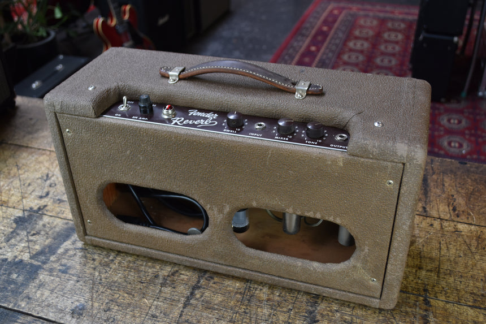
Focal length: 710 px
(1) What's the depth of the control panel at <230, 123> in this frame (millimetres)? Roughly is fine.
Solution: approximately 860 millimeters
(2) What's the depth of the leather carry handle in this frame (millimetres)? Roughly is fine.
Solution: approximately 890 millimeters
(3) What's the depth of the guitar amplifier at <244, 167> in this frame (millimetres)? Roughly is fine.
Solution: approximately 857 millimeters
